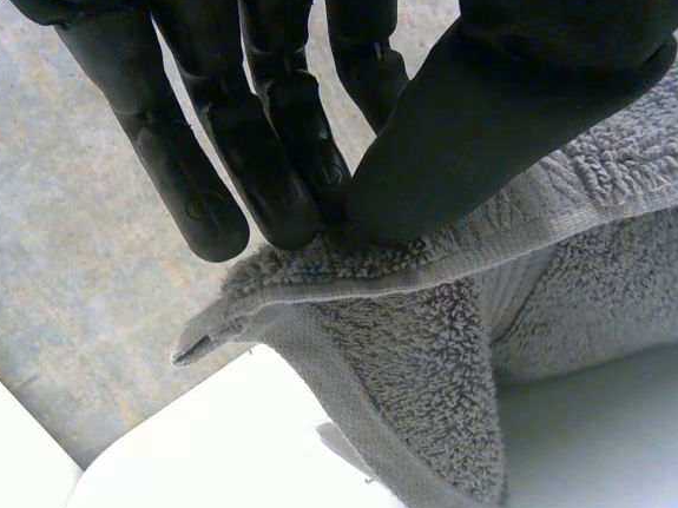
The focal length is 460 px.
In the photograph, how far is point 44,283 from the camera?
1.992ft

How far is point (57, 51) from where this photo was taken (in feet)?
1.825

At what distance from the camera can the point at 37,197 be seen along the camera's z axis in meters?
0.581

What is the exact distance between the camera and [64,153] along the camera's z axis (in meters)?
0.580

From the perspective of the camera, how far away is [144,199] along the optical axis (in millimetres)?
617

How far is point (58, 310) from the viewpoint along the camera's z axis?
62.0cm

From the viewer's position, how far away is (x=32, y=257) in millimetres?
595

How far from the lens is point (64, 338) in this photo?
63.1 cm
